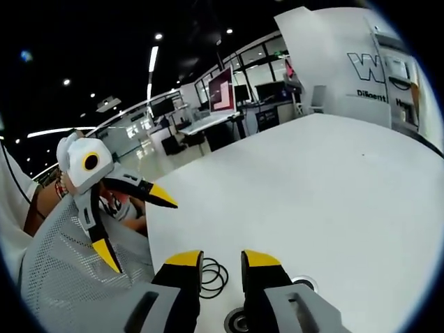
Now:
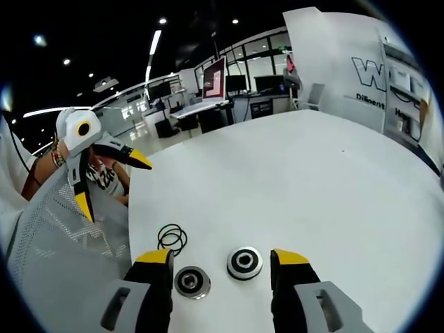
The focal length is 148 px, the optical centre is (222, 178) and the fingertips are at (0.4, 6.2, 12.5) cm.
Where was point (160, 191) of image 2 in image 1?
[183, 218]
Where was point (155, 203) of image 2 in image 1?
[177, 231]
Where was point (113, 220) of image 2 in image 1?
[129, 251]
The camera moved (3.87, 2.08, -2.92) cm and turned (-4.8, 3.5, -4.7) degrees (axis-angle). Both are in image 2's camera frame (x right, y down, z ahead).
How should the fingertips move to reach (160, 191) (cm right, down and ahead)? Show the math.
Same point in image 1: (183, 218)
Lens distortion: too large to triangulate
Depth ~ 32.2 cm
Right of the camera ~ -14.4 cm
Down from the camera ~ 3.0 cm
From the fingertips = (right, down, depth) - fingertips = (-14.4, 3.0, 32.2) - (0.4, 6.2, 12.5) = (-14.8, -3.2, 19.7) cm
If I closed now, would that point be between the fingertips? no
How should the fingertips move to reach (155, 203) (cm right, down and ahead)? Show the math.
Same point in image 1: (177, 231)
Lens distortion: too large to triangulate
Depth ~ 28.9 cm
Right of the camera ~ -14.4 cm
Down from the camera ~ 5.3 cm
From the fingertips = (right, down, depth) - fingertips = (-14.4, 5.3, 28.9) - (0.4, 6.2, 12.5) = (-14.8, -0.9, 16.4) cm
If I closed now, would that point be between the fingertips? no
